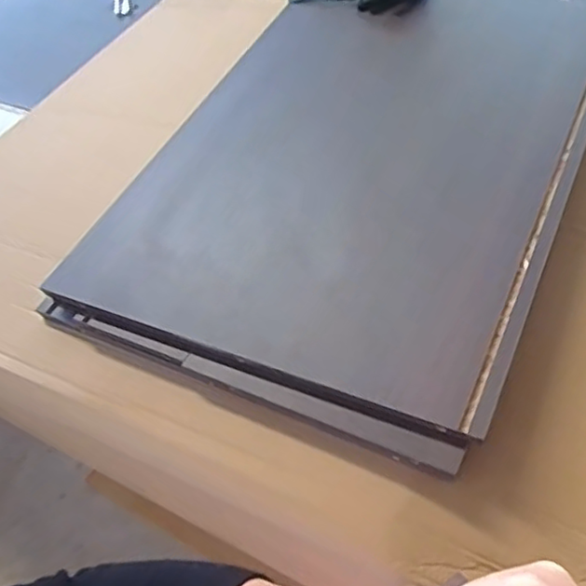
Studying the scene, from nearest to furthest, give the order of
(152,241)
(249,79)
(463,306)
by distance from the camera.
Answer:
(463,306) < (152,241) < (249,79)

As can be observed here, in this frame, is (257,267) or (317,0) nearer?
(257,267)

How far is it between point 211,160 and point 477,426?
52.6cm

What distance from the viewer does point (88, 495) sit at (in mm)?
1650

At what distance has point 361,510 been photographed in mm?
643

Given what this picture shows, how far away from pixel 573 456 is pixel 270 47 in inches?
32.25

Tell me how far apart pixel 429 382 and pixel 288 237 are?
0.270 metres

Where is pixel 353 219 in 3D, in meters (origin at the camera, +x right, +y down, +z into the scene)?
(0.079, -0.096, 0.807)

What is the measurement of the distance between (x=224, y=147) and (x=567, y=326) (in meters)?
0.528

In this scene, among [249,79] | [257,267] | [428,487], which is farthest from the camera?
[249,79]

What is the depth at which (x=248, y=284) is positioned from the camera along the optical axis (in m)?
0.753

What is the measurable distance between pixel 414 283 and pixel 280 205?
0.210m

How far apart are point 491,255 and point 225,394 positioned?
34.0cm

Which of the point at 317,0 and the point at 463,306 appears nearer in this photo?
the point at 463,306

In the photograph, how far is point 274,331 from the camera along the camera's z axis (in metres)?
0.736

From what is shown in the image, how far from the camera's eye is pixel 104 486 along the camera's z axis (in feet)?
5.370

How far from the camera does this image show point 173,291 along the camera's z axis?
777 mm

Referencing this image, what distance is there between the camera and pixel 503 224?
0.729 metres

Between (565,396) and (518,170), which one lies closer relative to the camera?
(565,396)

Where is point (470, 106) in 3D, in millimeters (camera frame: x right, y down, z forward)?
(258, -272, 872)

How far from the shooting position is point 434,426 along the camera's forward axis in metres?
0.599

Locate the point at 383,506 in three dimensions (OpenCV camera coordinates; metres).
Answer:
(0.091, 0.211, 0.629)

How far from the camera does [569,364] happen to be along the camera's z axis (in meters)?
0.654
